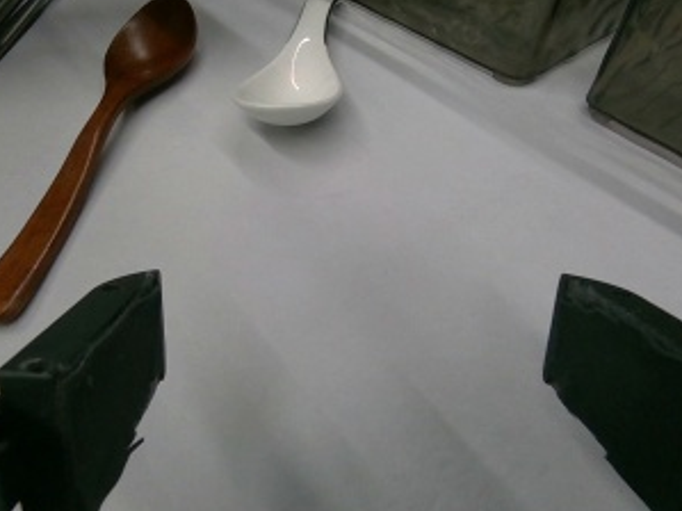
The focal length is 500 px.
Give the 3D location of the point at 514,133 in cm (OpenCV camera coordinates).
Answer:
(6.7, -4.7, 19.8)

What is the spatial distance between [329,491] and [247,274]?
2.73 inches

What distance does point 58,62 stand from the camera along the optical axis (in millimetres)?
243

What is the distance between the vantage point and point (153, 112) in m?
0.213

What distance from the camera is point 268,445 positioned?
12.2cm

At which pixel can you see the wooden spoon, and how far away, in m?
(85, 147), 0.184 m

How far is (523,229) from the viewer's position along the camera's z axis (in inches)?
6.55

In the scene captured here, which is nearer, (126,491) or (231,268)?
(126,491)

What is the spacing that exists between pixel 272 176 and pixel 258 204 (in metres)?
0.015

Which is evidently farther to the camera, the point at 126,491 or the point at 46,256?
the point at 46,256

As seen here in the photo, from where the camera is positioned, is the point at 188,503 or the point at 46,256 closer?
the point at 188,503

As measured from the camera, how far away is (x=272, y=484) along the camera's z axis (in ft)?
0.382

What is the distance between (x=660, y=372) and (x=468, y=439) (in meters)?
0.062

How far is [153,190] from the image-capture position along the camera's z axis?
182 millimetres

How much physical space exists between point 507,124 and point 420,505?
5.82 inches

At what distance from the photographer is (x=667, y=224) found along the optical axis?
166 millimetres

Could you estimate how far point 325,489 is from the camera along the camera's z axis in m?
0.116

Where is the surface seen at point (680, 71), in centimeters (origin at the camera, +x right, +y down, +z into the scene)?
(11.1, -6.0, 17.0)
